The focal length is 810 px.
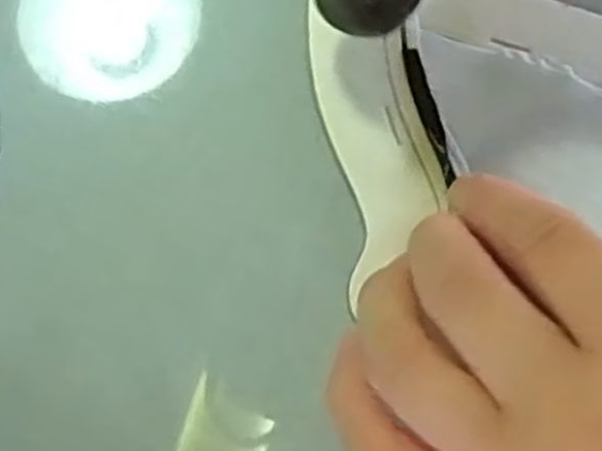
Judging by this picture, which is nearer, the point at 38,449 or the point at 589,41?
the point at 38,449

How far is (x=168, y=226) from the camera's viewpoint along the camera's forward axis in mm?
239

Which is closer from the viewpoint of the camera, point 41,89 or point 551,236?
point 551,236

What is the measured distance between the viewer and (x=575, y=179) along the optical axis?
240 mm

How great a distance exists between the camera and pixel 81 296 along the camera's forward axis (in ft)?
0.77

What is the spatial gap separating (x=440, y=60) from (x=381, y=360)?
0.10 m

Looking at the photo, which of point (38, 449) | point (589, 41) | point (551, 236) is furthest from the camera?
point (589, 41)

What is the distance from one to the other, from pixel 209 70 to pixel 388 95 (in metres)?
0.06

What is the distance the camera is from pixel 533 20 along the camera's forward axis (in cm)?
24.7

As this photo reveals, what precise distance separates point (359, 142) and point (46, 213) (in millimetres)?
96

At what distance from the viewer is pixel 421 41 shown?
0.804ft

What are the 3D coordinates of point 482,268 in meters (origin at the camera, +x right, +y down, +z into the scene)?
(0.041, 0.010, 0.188)

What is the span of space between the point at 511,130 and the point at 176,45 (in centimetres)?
10.4

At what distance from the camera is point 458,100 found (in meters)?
0.24

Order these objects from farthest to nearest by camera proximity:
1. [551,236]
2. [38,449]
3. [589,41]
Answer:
[589,41] > [38,449] > [551,236]

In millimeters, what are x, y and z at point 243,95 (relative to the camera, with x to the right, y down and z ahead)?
(-18, -40, 245)

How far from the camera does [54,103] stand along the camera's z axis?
24.2 centimetres

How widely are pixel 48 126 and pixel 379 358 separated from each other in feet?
0.40

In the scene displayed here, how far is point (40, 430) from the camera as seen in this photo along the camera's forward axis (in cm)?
22.4

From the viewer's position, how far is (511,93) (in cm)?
24.2

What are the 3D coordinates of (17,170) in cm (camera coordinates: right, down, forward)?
(-8.6, -1.7, 23.8)

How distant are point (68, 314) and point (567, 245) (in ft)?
0.45
